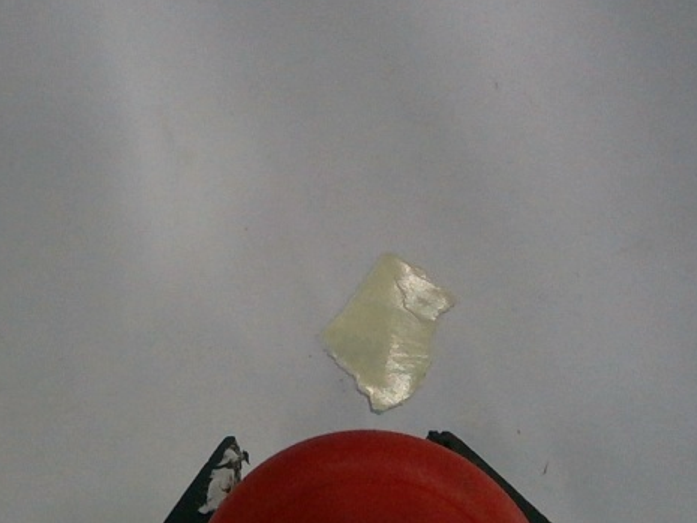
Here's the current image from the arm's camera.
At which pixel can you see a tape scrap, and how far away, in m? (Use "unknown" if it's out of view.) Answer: (388,330), 0.15 m
